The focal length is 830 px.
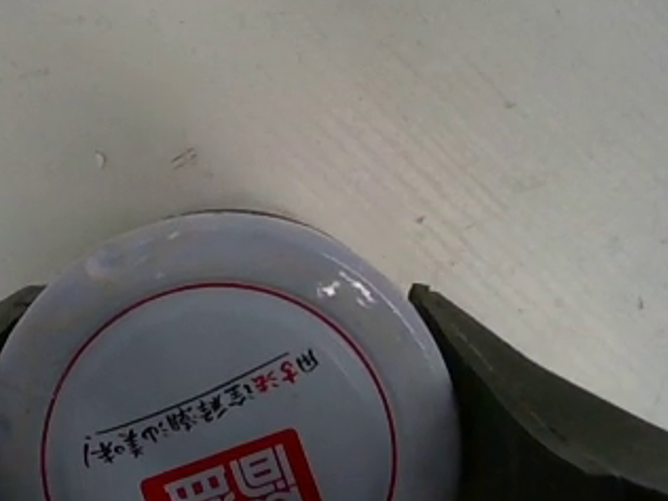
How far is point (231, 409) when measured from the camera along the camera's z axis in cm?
10.1

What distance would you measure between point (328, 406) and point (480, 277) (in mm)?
107

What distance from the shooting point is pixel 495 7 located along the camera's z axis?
198mm

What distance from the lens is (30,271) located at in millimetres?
191

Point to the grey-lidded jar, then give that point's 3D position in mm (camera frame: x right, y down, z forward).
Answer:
(223, 478), at (-14, 28, 101)

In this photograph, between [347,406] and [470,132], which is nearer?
[347,406]

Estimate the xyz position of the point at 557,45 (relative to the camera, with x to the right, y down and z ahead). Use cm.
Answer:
(5.3, -4.9, 20.0)

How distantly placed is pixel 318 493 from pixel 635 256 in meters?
0.130

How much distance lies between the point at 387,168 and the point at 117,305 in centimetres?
10.9

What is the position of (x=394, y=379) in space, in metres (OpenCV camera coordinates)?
(0.007, 0.016, 0.103)

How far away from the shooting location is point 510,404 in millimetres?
96

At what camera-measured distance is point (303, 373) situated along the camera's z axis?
101mm

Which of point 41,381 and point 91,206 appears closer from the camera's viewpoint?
point 41,381

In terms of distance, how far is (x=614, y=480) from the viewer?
71 mm

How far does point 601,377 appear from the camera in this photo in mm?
206

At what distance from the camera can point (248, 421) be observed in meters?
0.101
